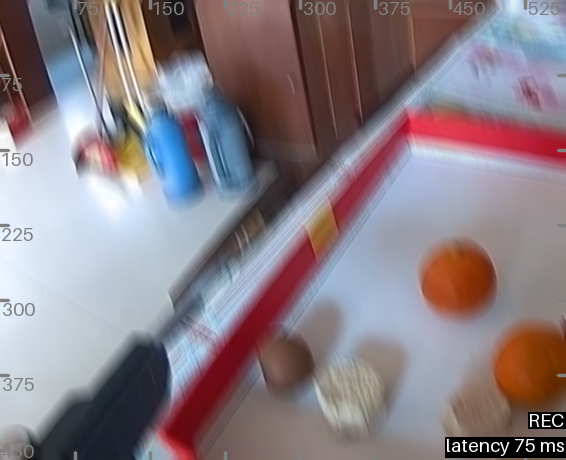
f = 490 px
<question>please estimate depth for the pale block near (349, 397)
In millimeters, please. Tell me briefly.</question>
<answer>I'd say 177 millimetres.</answer>
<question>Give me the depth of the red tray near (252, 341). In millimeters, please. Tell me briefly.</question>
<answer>I'd estimate 214 millimetres.</answer>
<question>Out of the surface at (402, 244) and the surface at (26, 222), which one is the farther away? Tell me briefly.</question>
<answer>Farther: the surface at (26, 222)</answer>
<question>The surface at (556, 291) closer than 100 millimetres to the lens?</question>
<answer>No</answer>
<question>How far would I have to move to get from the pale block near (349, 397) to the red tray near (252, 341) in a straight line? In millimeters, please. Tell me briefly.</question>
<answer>Looks like 55 millimetres.</answer>
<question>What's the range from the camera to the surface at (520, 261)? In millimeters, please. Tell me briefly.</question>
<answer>It's about 233 millimetres away.</answer>
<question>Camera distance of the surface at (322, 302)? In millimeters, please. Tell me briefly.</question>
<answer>Maybe 240 millimetres.</answer>
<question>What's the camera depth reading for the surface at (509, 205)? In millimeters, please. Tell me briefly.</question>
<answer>Roughly 268 millimetres from the viewpoint.</answer>
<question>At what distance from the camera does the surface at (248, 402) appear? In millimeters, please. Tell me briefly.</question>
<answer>Roughly 203 millimetres.</answer>
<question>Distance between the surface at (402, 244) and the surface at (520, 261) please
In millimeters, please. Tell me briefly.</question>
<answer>65 millimetres</answer>
